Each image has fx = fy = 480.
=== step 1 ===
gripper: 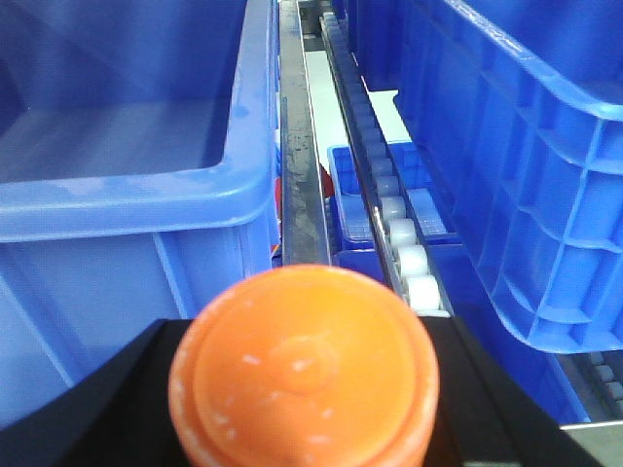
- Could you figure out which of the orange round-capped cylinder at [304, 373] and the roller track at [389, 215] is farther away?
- The roller track
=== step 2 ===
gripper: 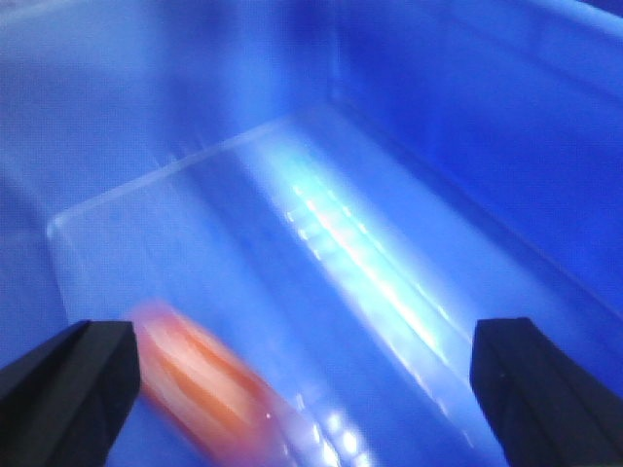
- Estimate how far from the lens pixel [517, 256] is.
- 33.6 cm
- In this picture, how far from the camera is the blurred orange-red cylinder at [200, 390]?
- 27.8 cm
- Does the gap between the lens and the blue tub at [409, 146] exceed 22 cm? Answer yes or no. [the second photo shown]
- Yes
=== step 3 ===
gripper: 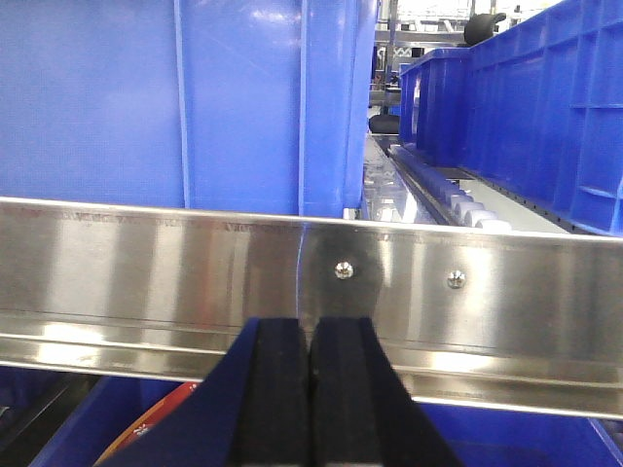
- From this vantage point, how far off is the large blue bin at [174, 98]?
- 27.0 cm
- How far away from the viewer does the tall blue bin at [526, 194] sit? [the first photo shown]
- 28.2 cm
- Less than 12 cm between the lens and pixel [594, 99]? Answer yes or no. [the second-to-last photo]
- No
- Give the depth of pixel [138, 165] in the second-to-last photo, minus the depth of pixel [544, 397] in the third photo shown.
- 13.5 cm
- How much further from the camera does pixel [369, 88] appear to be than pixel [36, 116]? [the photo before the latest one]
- 9.0 cm
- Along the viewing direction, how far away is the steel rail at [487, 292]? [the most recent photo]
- 24.5 cm
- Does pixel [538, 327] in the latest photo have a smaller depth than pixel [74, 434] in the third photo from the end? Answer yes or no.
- No
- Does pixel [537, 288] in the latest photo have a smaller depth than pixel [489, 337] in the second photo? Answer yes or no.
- No
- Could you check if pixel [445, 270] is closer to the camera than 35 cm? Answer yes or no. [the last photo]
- Yes
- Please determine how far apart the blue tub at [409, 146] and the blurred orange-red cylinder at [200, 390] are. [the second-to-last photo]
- 25.4 cm
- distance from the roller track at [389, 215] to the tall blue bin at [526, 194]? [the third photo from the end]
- 16.3 cm
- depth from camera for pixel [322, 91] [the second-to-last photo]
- 45.7 cm
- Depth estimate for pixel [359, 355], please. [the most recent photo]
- 9.4 cm
